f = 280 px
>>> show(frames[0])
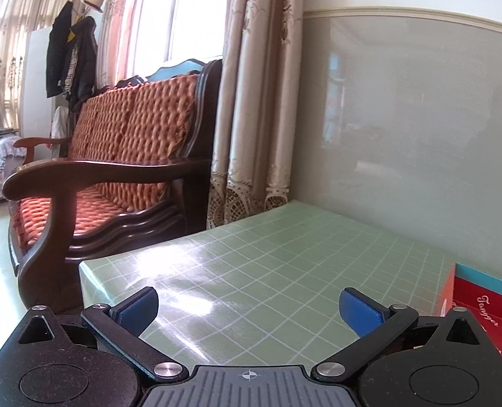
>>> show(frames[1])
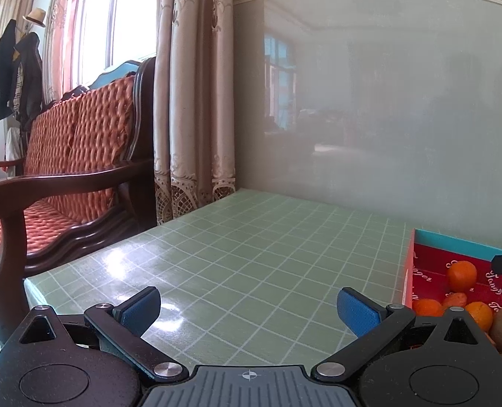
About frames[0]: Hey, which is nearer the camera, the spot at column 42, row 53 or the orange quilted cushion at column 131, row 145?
the orange quilted cushion at column 131, row 145

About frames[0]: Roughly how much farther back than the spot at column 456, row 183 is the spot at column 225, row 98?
18.7 centimetres

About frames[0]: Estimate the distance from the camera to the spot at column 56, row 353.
5.3 centimetres

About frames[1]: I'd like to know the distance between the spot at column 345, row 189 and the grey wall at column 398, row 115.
20.7 centimetres

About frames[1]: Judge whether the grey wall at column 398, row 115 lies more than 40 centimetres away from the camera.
yep

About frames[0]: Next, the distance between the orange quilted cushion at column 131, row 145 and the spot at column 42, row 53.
234.9 centimetres

